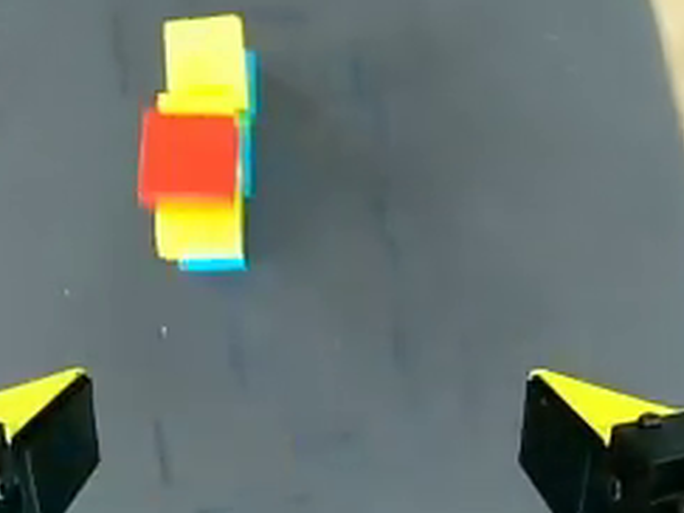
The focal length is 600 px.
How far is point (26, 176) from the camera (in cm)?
29.4
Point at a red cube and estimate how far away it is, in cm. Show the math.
Position in the image: (184, 150)
Edge pixels: (188, 116), (188, 198)
Apparent span = 198 - 116 = 82 px
Real span ≈ 2.7 cm
Depth = focal length * real span / apparent span = 600 * 2.7 / 82 = 19.8 cm
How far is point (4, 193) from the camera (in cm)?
29.0
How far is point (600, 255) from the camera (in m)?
0.325
